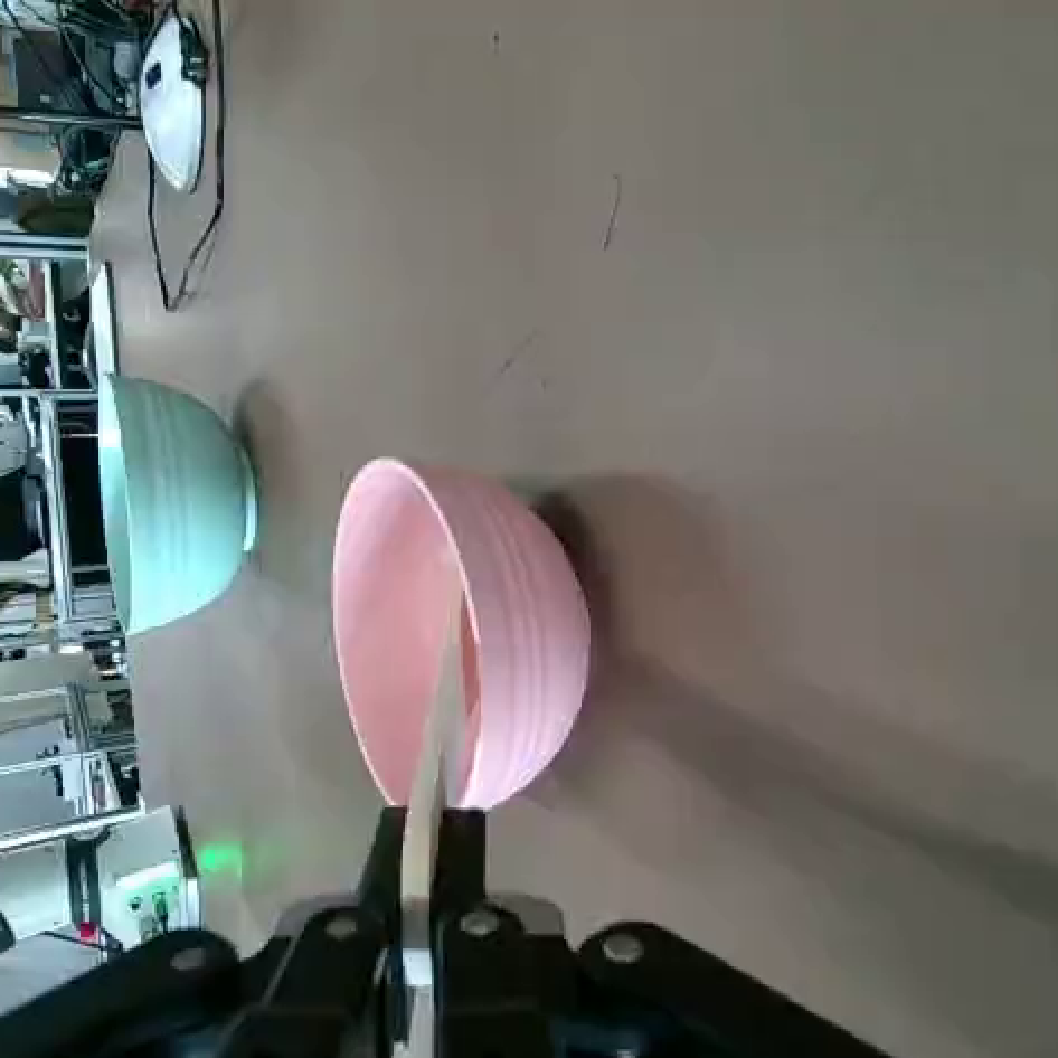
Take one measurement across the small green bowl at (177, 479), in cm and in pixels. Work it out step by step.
Real size ≈ 16.1 cm
Edges: (168, 391), (191, 611)
Size in the image = sqrt((191 - 168)^2 + (611 - 391)^2) = 221 px
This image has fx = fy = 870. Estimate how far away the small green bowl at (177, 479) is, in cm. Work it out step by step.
Depth = focal length * real size / size in the image = 870 * 16.1 / 221 = 63.4 cm
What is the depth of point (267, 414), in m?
0.62
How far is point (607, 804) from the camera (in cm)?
28.0
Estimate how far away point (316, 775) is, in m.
0.59
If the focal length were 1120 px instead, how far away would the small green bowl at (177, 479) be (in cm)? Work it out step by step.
Depth = focal length * real size / size in the image = 1120 * 16.1 / 221 = 81.6 cm
